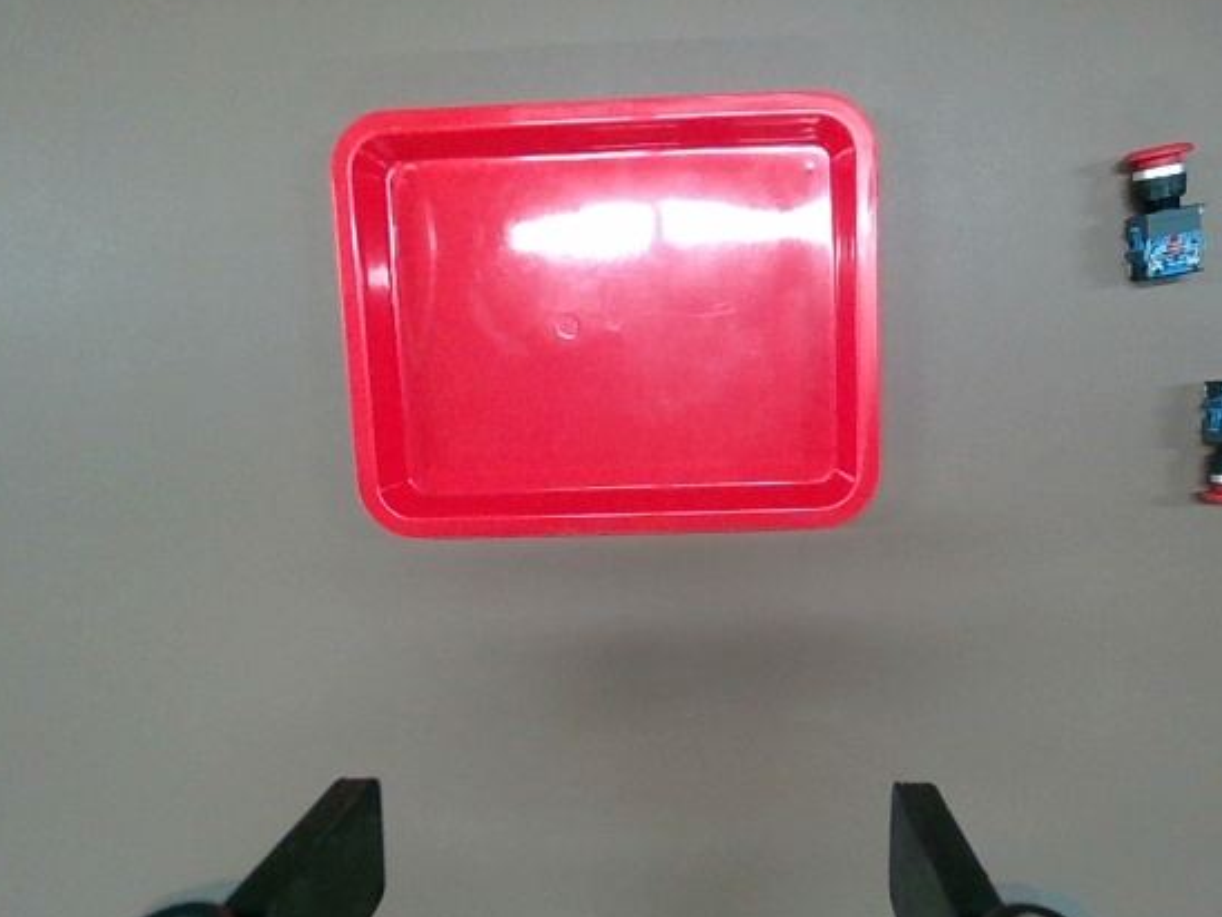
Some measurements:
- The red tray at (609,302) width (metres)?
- 0.329m
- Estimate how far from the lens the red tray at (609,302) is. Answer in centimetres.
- 55.9cm
